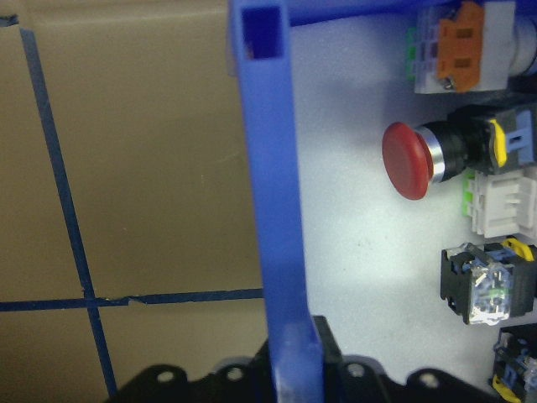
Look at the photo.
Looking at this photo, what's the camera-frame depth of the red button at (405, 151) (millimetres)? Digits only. 171
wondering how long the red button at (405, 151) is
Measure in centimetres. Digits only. 3.6
